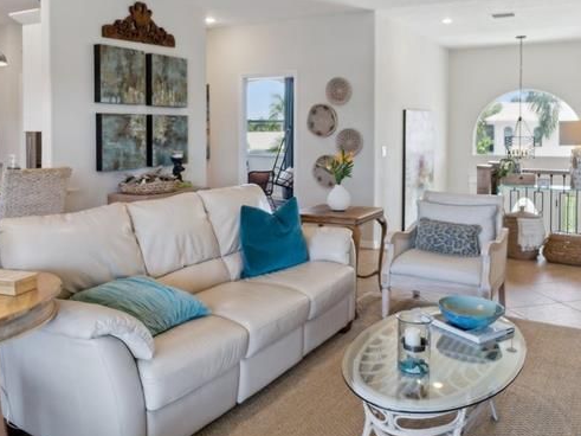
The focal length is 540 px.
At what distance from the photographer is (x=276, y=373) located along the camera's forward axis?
116 inches

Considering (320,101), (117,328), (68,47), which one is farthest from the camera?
(320,101)

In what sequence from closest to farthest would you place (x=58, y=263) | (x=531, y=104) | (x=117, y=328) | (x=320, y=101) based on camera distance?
(x=117, y=328) < (x=58, y=263) < (x=320, y=101) < (x=531, y=104)

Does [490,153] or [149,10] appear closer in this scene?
[149,10]

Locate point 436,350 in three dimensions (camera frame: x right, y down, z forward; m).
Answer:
(0.65, 0.58, 2.46)

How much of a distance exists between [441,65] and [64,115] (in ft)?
20.4

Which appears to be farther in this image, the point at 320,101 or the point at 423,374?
the point at 320,101

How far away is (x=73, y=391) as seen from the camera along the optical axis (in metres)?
2.18

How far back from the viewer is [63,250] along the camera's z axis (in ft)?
8.52

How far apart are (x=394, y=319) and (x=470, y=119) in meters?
7.07

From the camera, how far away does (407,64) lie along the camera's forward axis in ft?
23.3

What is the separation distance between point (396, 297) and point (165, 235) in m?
2.13

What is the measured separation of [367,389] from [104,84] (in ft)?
12.5

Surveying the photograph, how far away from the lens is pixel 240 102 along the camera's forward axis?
7057mm

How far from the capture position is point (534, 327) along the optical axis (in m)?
3.81

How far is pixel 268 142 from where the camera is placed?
7.37 meters

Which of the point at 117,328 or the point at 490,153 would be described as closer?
the point at 117,328

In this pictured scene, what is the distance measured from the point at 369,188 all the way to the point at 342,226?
1.87 m

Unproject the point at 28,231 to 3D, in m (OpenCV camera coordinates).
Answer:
(-1.20, 0.05, 2.54)

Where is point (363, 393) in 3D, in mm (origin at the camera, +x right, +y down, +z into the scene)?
(276, 643, 2090)

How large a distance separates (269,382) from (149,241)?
1.00m

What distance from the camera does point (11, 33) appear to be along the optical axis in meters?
6.95

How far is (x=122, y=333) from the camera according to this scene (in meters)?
2.11
